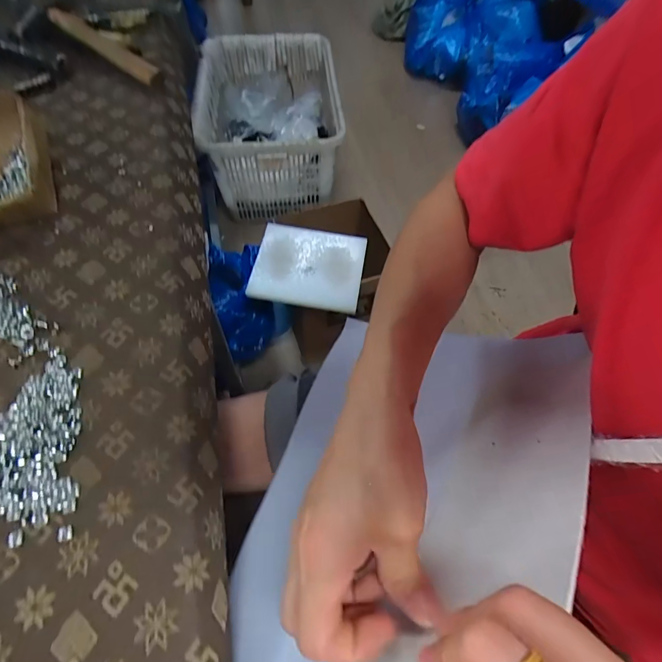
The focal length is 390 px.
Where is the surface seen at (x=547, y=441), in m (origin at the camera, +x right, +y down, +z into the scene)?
(0.155, 0.079, 0.277)

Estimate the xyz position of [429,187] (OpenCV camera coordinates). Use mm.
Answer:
(452, -661, 1778)

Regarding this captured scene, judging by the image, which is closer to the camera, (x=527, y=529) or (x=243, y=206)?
(x=527, y=529)

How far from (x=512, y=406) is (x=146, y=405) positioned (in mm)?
297

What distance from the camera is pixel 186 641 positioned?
0.226 meters

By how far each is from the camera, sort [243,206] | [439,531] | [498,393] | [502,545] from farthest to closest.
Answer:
1. [243,206]
2. [498,393]
3. [439,531]
4. [502,545]

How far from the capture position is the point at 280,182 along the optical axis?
1208mm

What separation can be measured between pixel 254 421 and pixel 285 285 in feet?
1.440

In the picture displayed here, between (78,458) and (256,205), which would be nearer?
(78,458)

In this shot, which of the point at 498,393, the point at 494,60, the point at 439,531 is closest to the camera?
the point at 439,531

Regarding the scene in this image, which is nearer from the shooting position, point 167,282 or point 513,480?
point 513,480

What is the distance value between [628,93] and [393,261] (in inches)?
6.85

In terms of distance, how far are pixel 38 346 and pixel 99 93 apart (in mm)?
360

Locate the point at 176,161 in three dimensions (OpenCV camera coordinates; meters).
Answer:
(-0.182, -0.200, 0.456)

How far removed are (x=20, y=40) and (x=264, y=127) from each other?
1.024m

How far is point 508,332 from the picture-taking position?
4.116 ft

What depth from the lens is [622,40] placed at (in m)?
0.203

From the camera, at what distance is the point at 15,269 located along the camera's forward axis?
35.4 centimetres

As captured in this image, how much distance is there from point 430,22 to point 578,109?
2286mm

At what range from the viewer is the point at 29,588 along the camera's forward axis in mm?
239

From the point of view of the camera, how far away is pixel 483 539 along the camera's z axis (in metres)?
0.240

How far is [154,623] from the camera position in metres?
0.230

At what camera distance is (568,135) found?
0.235 metres
